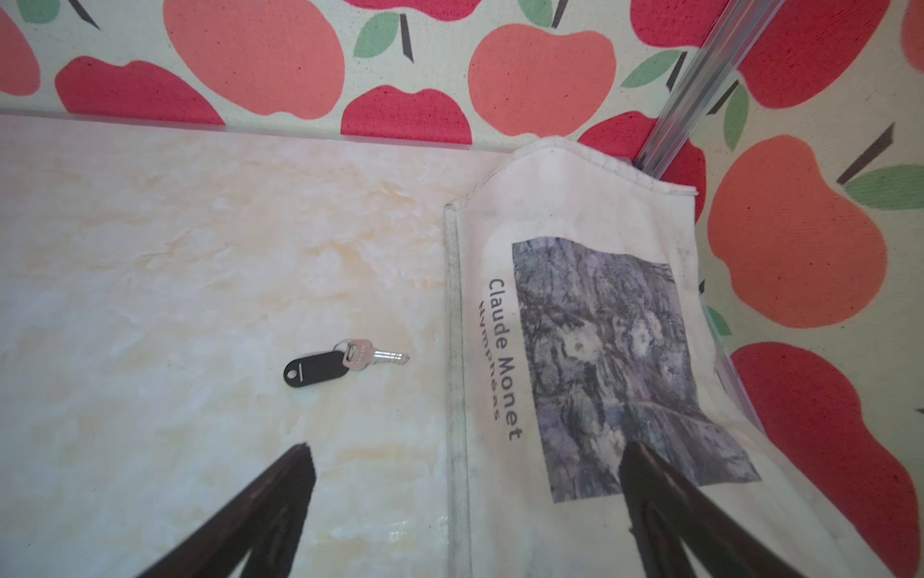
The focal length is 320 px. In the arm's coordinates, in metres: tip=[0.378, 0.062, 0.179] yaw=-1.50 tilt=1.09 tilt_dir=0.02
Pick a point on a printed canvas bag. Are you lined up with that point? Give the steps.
Printed canvas bag: pixel (575, 251)
Spot straight below the gripper: (440, 495)
Error right in the image: about 0.098 m
Error up in the image: about 0.148 m
Image right, in the arm's axes = (cos(yaw), sin(yaw)) = (cos(-1.50), sin(-1.50)) = (0.071, -0.997)
Image up, in the arm's axes = (-sin(yaw), cos(yaw)) = (0.997, 0.071)
Move = error right * image right + error up * image up = 0.098 * (0.071, -0.997) + 0.148 * (0.997, 0.071) = (0.155, -0.087) m
Goal = tip + move = (0.378, 0.062) + (0.155, -0.087) = (0.533, -0.025) m
Length of the move = sqrt(0.155^2 + (-0.087)^2) = 0.178 m
Lined up (within 0.02 m)? 0.178 >= 0.02, so no
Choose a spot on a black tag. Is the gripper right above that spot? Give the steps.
Black tag: pixel (315, 367)
Spot straight below the gripper: (440, 495)
Error right in the image: about -0.104 m
Error up in the image: about 0.081 m
Image right, in the arm's axes = (cos(yaw), sin(yaw)) = (cos(-1.50), sin(-1.50)) = (0.071, -0.997)
Image up, in the arm's axes = (-sin(yaw), cos(yaw)) = (0.997, 0.071)
Move = error right * image right + error up * image up = -0.104 * (0.071, -0.997) + 0.081 * (0.997, 0.071) = (0.073, 0.109) m
Goal = tip + move = (0.378, 0.062) + (0.073, 0.109) = (0.451, 0.171) m
Length of the move = sqrt(0.073^2 + 0.109^2) = 0.131 m
Lined up (within 0.02 m)? 0.131 >= 0.02, so no
